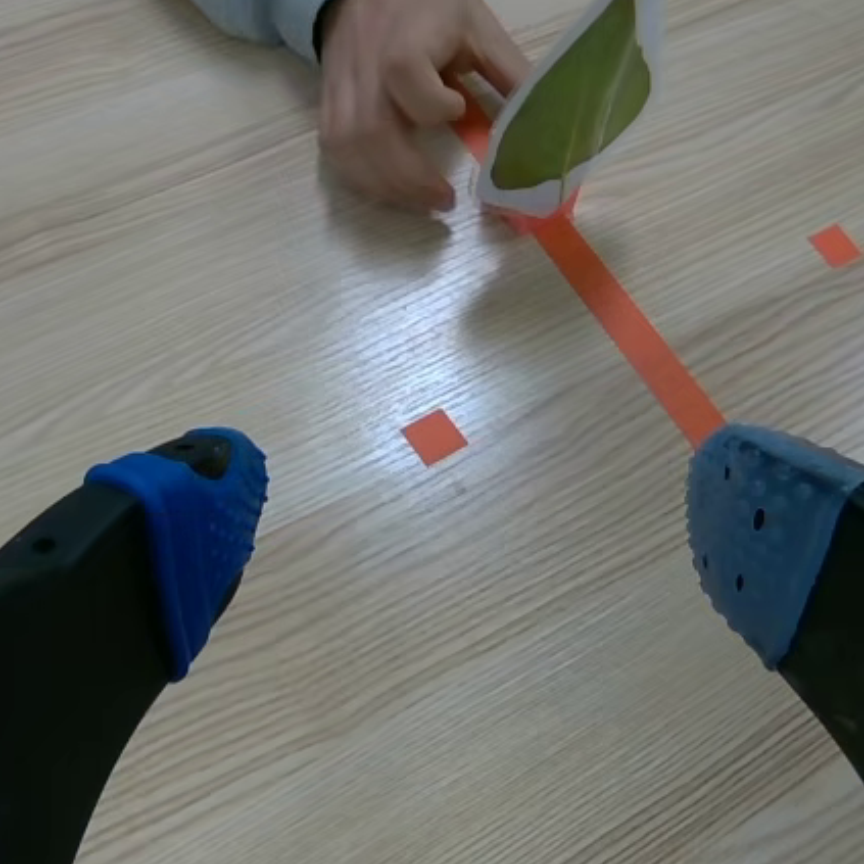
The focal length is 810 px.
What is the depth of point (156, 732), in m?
0.275
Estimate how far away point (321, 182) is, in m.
0.384
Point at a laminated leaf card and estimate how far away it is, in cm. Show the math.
Pixel: (591, 88)
Edges: (490, 205), (663, 3)
Span in the image = √((663 - 490)² + (205 - 3)²) = 266 px
True span ≈ 9.9 cm
Distance from the camera = focal length × true span / span in the image = 810 × 9.9 / 266 = 30.1 cm
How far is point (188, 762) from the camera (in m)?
0.272
